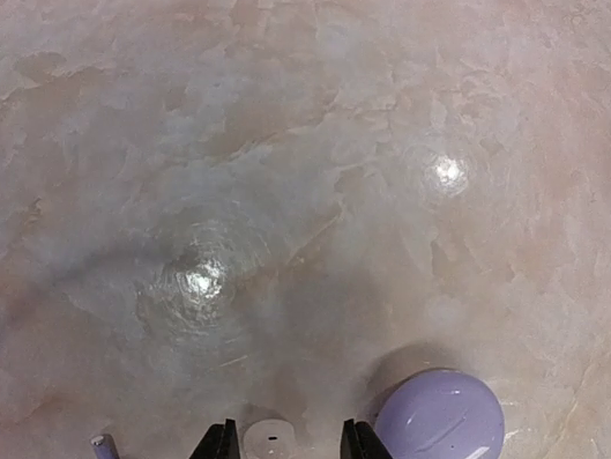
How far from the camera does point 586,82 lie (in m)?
0.177

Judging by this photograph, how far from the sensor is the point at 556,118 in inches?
6.65

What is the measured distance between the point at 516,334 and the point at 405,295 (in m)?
0.053

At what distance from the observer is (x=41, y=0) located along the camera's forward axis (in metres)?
0.154

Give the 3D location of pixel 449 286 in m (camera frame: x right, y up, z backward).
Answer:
(0.055, -0.021, -0.148)

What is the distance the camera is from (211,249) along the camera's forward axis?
0.466 feet

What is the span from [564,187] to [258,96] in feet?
0.466

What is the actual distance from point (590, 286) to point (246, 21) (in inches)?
7.66

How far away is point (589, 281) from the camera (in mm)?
156

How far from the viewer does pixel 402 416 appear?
0.394ft

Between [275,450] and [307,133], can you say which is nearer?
[275,450]

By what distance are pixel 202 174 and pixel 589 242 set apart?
0.568 feet

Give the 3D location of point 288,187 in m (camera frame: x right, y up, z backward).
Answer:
(-0.006, 0.015, -0.149)

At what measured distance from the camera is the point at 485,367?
0.473 ft

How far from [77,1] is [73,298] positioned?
14.1 centimetres

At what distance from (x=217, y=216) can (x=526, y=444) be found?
15.9 cm

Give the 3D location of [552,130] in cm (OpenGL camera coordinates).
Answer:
(11.8, 4.8, -16.7)

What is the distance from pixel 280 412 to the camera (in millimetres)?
134

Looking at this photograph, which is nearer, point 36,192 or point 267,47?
point 36,192

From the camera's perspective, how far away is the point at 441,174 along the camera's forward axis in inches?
6.15
